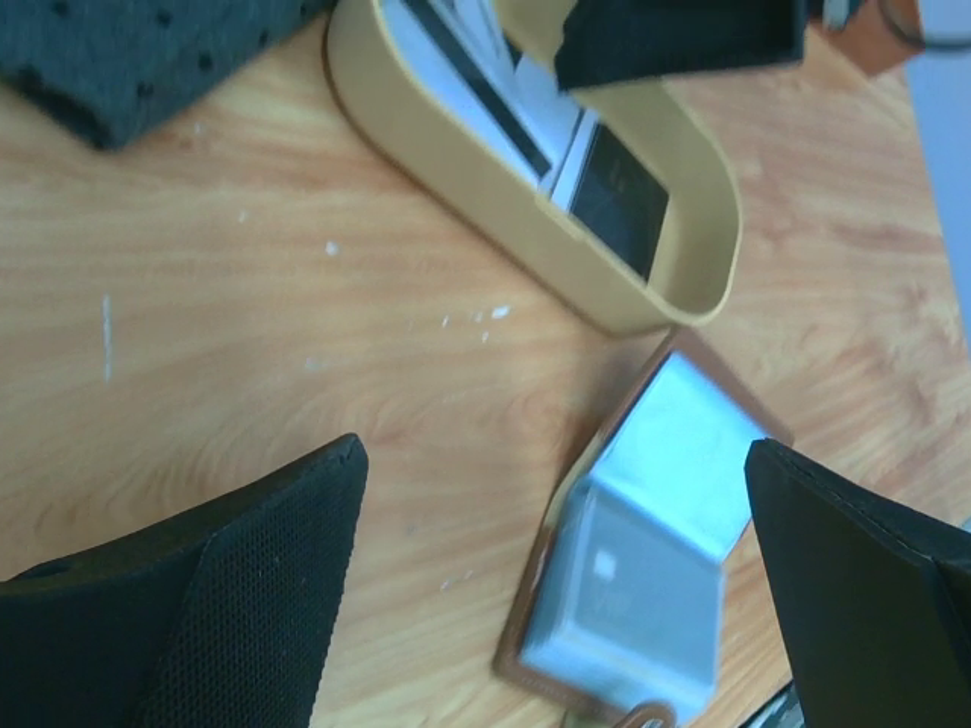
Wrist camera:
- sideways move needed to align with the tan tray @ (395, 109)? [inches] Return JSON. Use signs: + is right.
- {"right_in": -2}
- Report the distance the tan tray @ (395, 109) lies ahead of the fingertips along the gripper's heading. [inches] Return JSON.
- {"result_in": 5}
